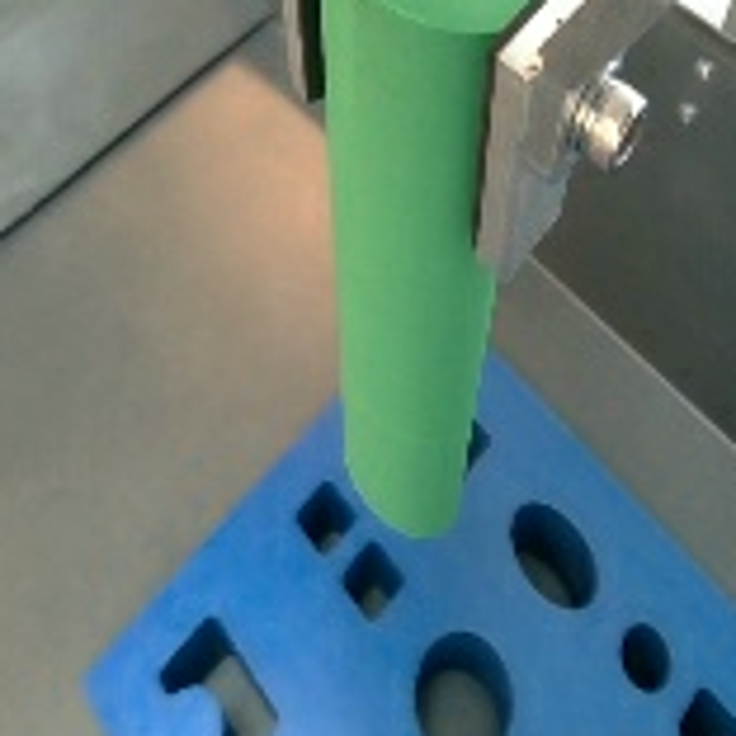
Prompt: The point at (445, 96) or the point at (573, 294), farther from camera? Tell me briefly.
Response: The point at (573, 294).

Prompt: Compute the depth of the point at (139, 2) in camera coordinates. Answer in a sentence.
Response: Its depth is about 53.8 centimetres.

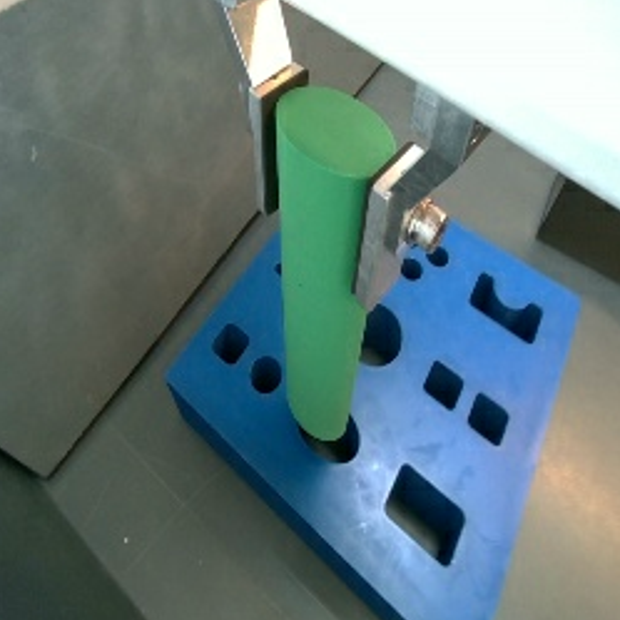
Prompt: The point at (322, 414) or the point at (160, 160), farther from camera? Tell me briefly.
Response: The point at (160, 160).

Prompt: Compute the depth of the point at (312, 220) in camera coordinates. Answer in a sentence.
Response: Its depth is about 13.2 centimetres.

